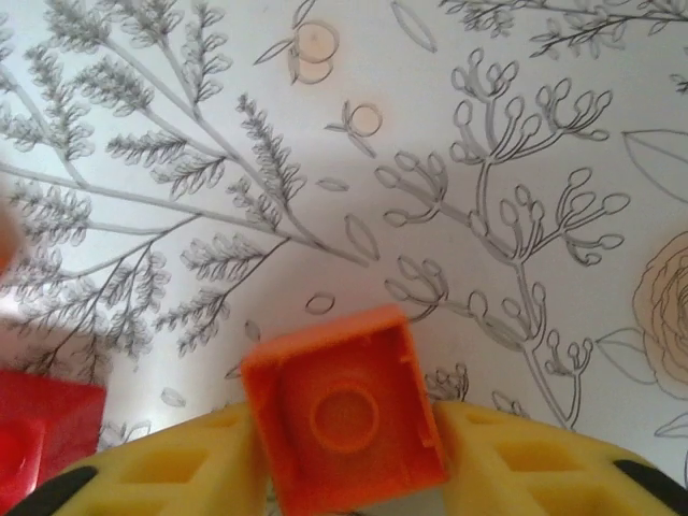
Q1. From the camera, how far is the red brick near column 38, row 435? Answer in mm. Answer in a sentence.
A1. From the look of it, the red brick near column 38, row 435 is 77 millimetres from the camera.

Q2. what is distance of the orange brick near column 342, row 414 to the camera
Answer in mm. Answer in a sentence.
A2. The orange brick near column 342, row 414 sits 83 millimetres from the camera.

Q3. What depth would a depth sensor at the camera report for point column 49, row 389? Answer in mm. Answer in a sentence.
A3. Point column 49, row 389 sits 89 millimetres from the camera.

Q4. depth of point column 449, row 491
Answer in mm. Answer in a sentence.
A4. The distance from the camera to point column 449, row 491 is 80 millimetres.

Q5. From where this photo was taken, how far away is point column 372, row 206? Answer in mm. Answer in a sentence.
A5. Point column 372, row 206 sits 93 millimetres from the camera.

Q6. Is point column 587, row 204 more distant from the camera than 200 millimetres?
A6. no

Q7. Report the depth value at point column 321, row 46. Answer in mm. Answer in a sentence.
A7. The distance from the camera to point column 321, row 46 comes out to 92 millimetres.

